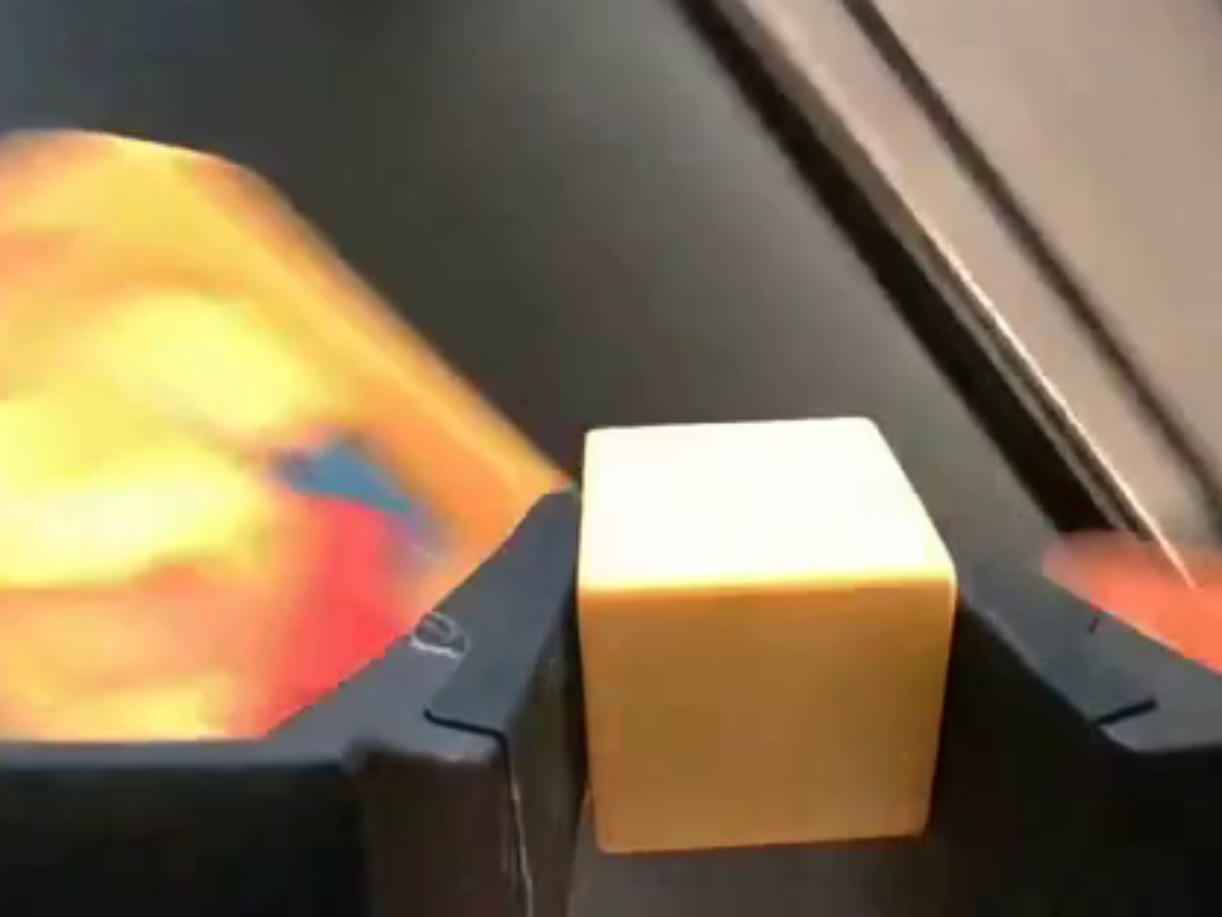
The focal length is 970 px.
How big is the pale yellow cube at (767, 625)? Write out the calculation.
Real size: about 4.0 cm
Edge pixels: (758, 425), (778, 842)
Size in the image = sqrt((778 - 758)^2 + (842 - 425)^2) = 417 px
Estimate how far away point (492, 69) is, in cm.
44.6
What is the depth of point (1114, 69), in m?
2.019
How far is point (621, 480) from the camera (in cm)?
9.4
